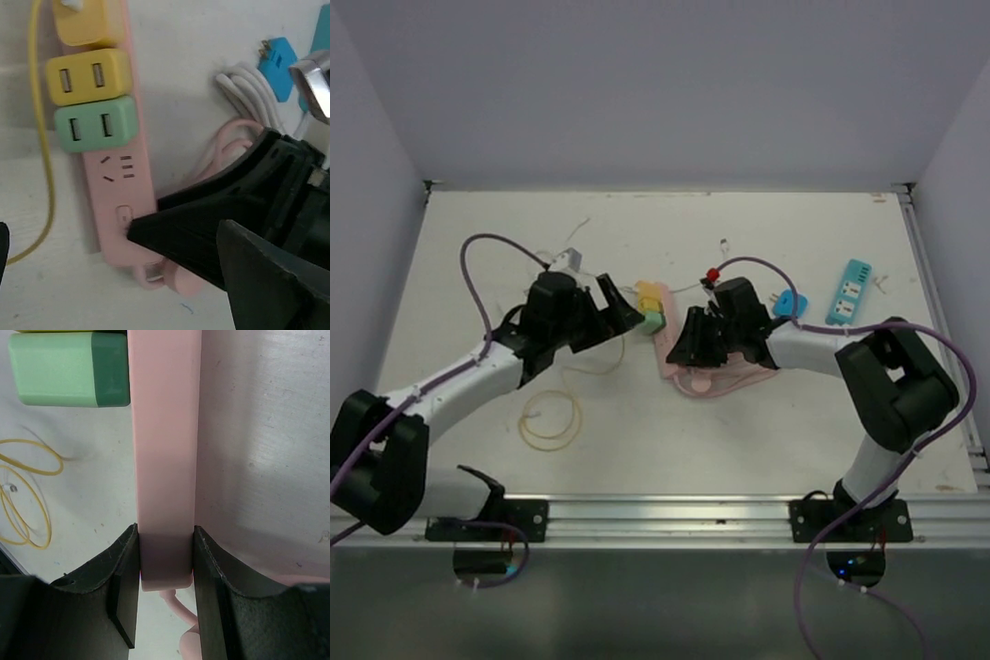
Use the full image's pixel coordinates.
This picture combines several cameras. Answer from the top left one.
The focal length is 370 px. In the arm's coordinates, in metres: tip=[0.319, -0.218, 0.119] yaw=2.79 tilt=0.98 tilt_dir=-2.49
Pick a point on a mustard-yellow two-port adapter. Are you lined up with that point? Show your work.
Mustard-yellow two-port adapter: pixel (88, 76)
Spot straight below the gripper: (8, 194)
Gap right in the picture ≈ 0.019 m
Gap up in the picture ≈ 0.069 m
Picture right, in the arm's axes = (cos(yaw), sin(yaw)) = (cos(2.79), sin(2.79)) = (-0.939, 0.344)
Picture up, in the arm's axes = (-sin(yaw), cos(yaw)) = (-0.344, -0.939)
Move = gap right × picture right + gap up × picture up = 0.019 × (-0.939, 0.344) + 0.069 × (-0.344, -0.939) = (-0.042, -0.058) m
New position = tip + move = (0.319, -0.218) + (-0.042, -0.058) = (0.277, -0.276) m
Distance to move = √((-0.042)² + (-0.058)²) = 0.072 m
Lined up (within 0.02 m)? 0.072 ≥ 0.02, so no
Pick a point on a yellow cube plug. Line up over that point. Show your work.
Yellow cube plug: pixel (83, 4)
Spot straight below the gripper: (8, 194)
Gap right in the picture ≈ 0.013 m
Gap up in the picture ≈ 0.104 m
Picture right, in the arm's axes = (cos(yaw), sin(yaw)) = (cos(2.79), sin(2.79)) = (-0.939, 0.344)
Picture up, in the arm's axes = (-sin(yaw), cos(yaw)) = (-0.344, -0.939)
Move = gap right × picture right + gap up × picture up = 0.013 × (-0.939, 0.344) + 0.104 × (-0.344, -0.939) = (-0.048, -0.093) m
New position = tip + move = (0.319, -0.218) + (-0.048, -0.093) = (0.271, -0.311) m
Distance to move = √((-0.048)² + (-0.093)²) = 0.105 m
Lined up to begin with (within 0.02 m)? 0.105 ≥ 0.02, so no
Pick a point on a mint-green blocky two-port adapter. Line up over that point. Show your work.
Mint-green blocky two-port adapter: pixel (95, 123)
Spot straight below the gripper: (8, 194)
Gap right in the picture ≈ 0.023 m
Gap up in the picture ≈ 0.045 m
Picture right, in the arm's axes = (cos(yaw), sin(yaw)) = (cos(2.79), sin(2.79)) = (-0.939, 0.344)
Picture up, in the arm's axes = (-sin(yaw), cos(yaw)) = (-0.344, -0.939)
Move = gap right × picture right + gap up × picture up = 0.023 × (-0.939, 0.344) + 0.045 × (-0.344, -0.939) = (-0.037, -0.034) m
New position = tip + move = (0.319, -0.218) + (-0.037, -0.034) = (0.282, -0.252) m
Distance to move = √((-0.037)² + (-0.034)²) = 0.050 m
Lined up to begin with (within 0.02 m)? 0.050 ≥ 0.02, so no
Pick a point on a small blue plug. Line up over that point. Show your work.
Small blue plug: pixel (276, 65)
Spot straight below the gripper: (8, 194)
Gap right in the picture ≈ 0.301 m
Gap up in the picture ≈ 0.122 m
Picture right, in the arm's axes = (cos(yaw), sin(yaw)) = (cos(2.79), sin(2.79)) = (-0.939, 0.344)
Picture up, in the arm's axes = (-sin(yaw), cos(yaw)) = (-0.344, -0.939)
Move = gap right × picture right + gap up × picture up = 0.301 × (-0.939, 0.344) + 0.122 × (-0.344, -0.939) = (-0.325, -0.011) m
New position = tip + move = (0.319, -0.218) + (-0.325, -0.011) = (-0.006, -0.229) m
Distance to move = √((-0.325)² + (-0.011)²) = 0.325 m
Lined up to begin with (within 0.02 m)? 0.325 ≥ 0.02, so no
